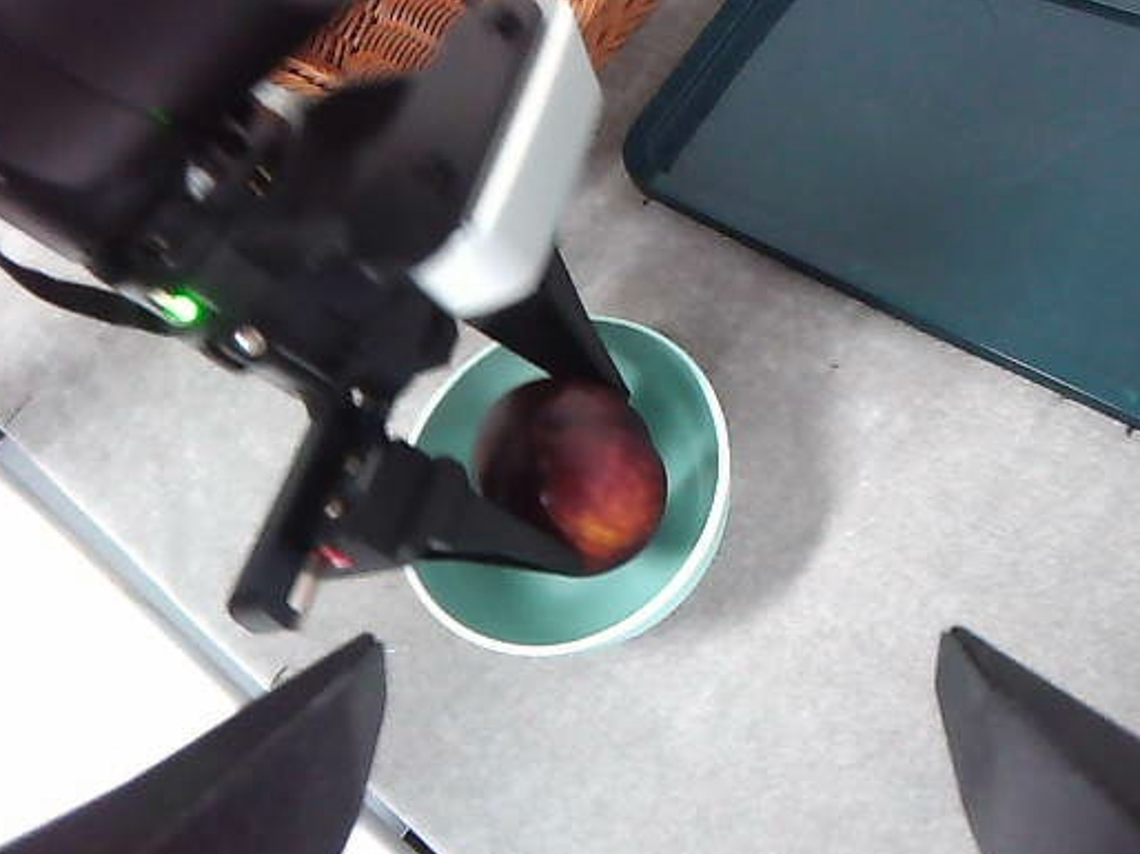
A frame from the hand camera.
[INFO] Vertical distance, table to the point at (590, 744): 0 cm
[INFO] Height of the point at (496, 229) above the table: 20 cm
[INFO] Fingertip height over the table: 22 cm
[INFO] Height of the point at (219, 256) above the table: 20 cm
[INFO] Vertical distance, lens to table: 34 cm
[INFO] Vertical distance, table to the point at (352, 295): 18 cm
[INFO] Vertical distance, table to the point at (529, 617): 4 cm
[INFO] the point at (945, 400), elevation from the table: 0 cm
